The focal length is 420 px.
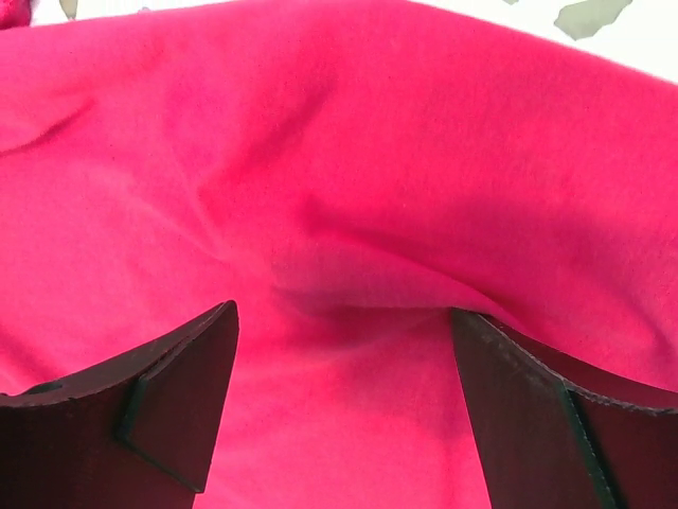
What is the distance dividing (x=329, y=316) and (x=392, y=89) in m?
0.082

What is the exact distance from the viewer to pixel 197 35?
5.43 inches

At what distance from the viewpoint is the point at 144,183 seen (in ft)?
0.535

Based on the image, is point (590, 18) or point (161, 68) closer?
point (590, 18)

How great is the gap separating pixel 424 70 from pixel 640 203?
7.4cm

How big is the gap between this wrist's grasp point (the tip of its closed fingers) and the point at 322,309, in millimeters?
11

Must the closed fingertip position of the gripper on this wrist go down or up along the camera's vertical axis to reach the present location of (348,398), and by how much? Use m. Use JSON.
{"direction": "down", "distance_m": 0.037}

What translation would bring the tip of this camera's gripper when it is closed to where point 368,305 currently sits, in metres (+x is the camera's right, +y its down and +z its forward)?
(0.009, -0.002, 0.001)

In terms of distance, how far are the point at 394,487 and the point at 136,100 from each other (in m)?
0.184

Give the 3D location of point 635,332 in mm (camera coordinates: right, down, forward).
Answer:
(90, 22, 130)

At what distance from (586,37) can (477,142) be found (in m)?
0.041

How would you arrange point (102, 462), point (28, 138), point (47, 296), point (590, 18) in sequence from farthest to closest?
1. point (47, 296)
2. point (28, 138)
3. point (590, 18)
4. point (102, 462)

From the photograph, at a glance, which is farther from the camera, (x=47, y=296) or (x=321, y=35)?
(x=47, y=296)

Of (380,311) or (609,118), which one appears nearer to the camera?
(609,118)

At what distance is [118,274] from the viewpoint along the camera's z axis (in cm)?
18.3

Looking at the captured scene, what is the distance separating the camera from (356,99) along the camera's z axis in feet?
0.434

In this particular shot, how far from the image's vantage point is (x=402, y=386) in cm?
16.0

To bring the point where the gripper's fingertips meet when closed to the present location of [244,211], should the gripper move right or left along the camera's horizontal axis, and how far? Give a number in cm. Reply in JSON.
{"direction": "left", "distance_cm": 3.5}

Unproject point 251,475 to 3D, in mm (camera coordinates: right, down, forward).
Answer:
(-45, 100, 193)

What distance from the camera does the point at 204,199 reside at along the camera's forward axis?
149 millimetres

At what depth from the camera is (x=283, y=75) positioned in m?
0.132

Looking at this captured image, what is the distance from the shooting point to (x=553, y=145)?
0.121 metres

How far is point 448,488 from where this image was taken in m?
0.168

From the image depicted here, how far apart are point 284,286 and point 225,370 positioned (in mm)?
38

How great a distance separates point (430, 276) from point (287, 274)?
50 millimetres

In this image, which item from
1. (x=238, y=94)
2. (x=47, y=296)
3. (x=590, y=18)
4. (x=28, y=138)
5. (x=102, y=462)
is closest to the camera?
(x=102, y=462)

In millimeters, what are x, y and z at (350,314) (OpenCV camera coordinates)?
(1, 20, 155)
